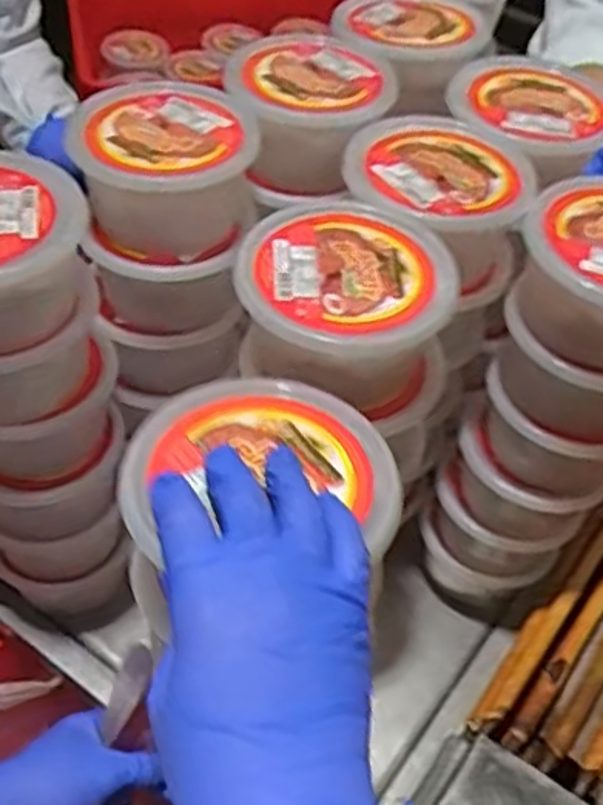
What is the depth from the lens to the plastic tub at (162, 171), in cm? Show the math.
Edge pixels: (66, 148), (259, 148)
Actual size parallel to the image plane ≈ 12.8 cm
Size in the image = 259 - 66 = 193 px
Focal length ≈ 880 px
Distance from the camera = focal length · actual size / size in the image = 880 · 12.8 / 193 = 58.4 cm
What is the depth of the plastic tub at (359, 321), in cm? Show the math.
Edge pixels: (238, 251), (444, 328)
Actual size parallel to the image plane ≈ 12.5 cm
Size in the image = √((444 - 238)² + (328 - 251)²) = 220 px
Distance from the camera = focal length · actual size / size in the image = 880 · 12.5 / 220 = 50.0 cm
